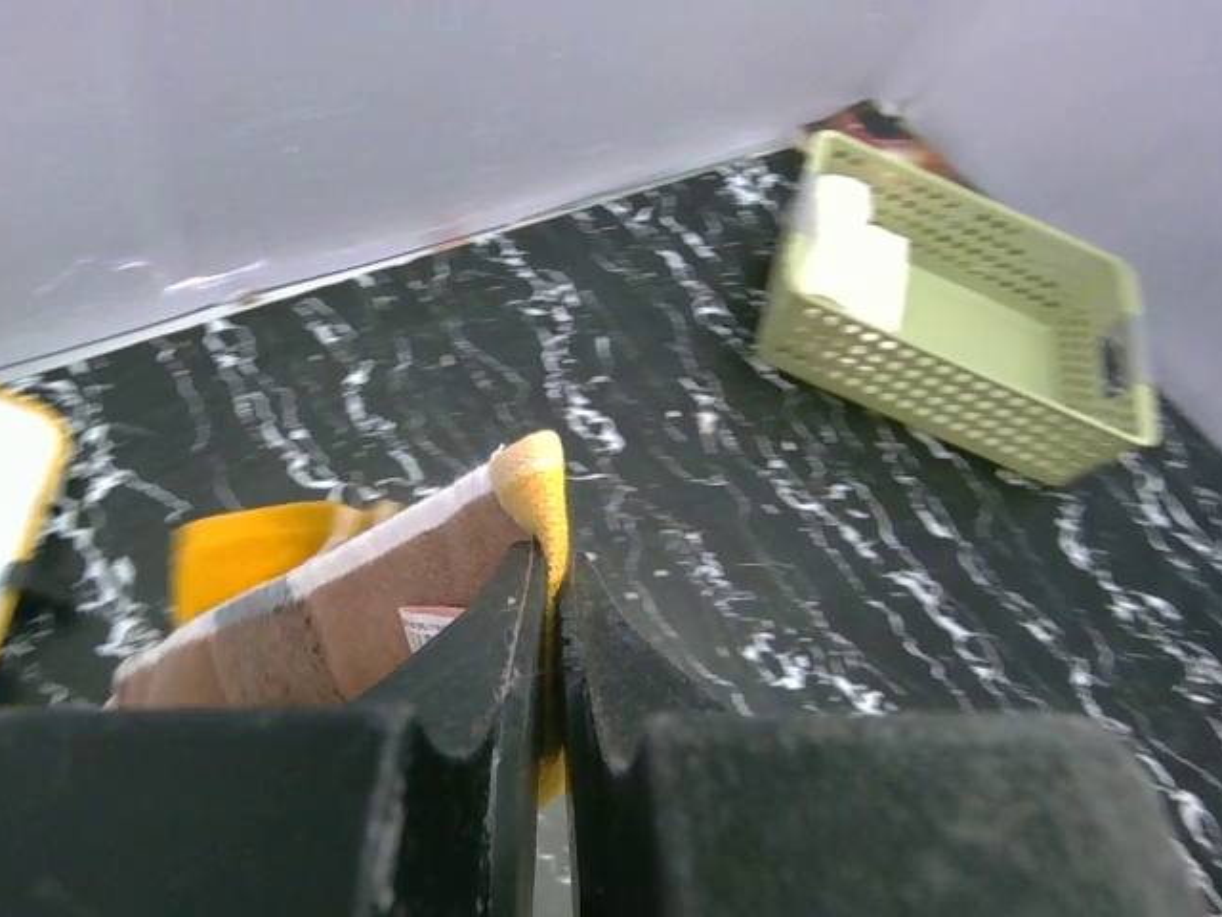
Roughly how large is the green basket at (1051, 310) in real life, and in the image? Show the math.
Real size ≈ 30.2 cm
Opposite edges: (784, 241), (1156, 400)
Apparent size = √((1156 − 784)² + (400 − 241)²) = 405 px
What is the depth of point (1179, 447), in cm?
72.9
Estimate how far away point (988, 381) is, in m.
0.581
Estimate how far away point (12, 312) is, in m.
0.475
